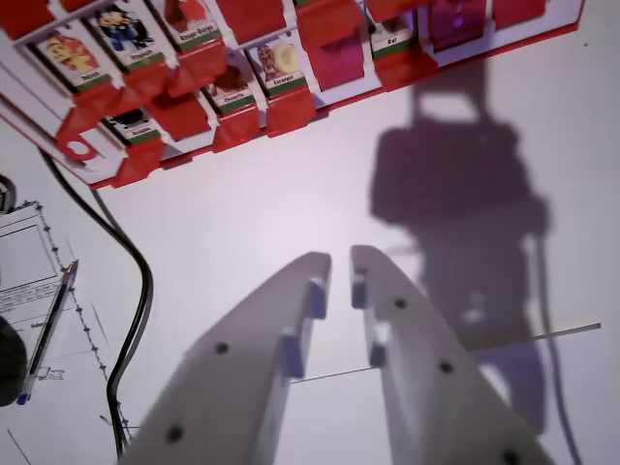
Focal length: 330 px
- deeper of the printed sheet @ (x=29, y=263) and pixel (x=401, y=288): printed sheet @ (x=29, y=263)
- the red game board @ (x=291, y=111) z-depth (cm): 18.2
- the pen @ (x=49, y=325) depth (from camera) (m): 0.261
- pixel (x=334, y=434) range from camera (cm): 24.0
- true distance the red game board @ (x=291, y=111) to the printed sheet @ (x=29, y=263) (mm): 235
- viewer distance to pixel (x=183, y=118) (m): 0.194
